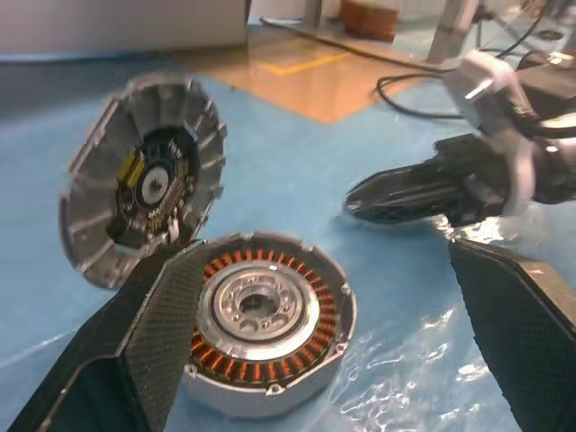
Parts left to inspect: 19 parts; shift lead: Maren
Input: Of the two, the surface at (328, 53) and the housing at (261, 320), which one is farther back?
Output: surface at (328, 53)
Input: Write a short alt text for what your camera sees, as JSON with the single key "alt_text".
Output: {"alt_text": "Two round mechanical parts on a shiny blue surface between dark gripper fingers, with another robotic gripper at the right."}
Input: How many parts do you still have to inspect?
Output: I still have 19 parts to inspect.
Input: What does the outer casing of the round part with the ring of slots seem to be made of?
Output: It seems to be made of a silvery-grey metal.
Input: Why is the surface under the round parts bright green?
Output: It's blue, not green.
